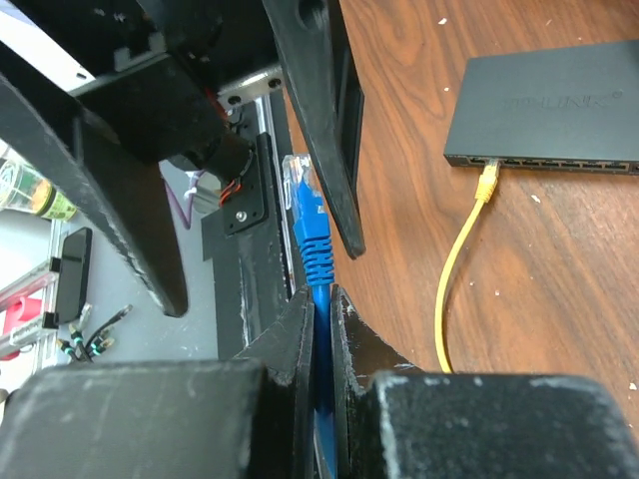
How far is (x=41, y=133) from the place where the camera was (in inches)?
4.84

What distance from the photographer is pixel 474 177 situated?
35.9 centimetres

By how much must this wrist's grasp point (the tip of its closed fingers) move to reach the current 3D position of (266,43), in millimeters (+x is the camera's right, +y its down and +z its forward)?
(-24, -102, 12)

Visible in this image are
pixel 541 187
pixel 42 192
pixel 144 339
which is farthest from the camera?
pixel 42 192

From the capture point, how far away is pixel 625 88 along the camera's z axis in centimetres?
28.8

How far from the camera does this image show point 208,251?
0.53m

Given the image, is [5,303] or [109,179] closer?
[109,179]

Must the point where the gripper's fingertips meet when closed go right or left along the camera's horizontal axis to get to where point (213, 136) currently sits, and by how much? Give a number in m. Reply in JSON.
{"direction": "left", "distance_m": 0.052}

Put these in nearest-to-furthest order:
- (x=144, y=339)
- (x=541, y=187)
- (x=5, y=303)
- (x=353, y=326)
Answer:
(x=353, y=326) < (x=541, y=187) < (x=144, y=339) < (x=5, y=303)

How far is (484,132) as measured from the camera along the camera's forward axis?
33.8 centimetres

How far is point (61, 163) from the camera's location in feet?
0.42

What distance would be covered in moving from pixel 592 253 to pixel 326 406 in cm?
27.5

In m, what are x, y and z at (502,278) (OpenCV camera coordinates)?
(0.145, 0.027, 0.323)

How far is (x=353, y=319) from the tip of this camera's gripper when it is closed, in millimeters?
45

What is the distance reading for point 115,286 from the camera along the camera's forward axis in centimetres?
63.2

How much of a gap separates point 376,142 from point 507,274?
19.8 centimetres

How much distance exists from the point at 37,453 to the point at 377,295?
360 mm

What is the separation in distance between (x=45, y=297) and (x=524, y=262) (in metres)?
0.82

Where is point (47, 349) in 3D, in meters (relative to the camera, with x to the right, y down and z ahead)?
(-0.506, 0.188, 0.701)

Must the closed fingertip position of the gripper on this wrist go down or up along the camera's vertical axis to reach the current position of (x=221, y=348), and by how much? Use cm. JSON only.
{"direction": "down", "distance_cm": 10.5}

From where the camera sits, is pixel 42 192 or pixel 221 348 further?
pixel 42 192

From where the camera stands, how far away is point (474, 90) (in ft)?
1.16

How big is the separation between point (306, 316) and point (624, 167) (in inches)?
11.60

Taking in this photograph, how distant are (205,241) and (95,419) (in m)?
0.53

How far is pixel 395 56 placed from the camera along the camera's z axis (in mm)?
446

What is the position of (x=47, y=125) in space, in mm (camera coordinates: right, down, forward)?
(-88, -38, 122)

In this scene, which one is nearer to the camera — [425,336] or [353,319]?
[353,319]
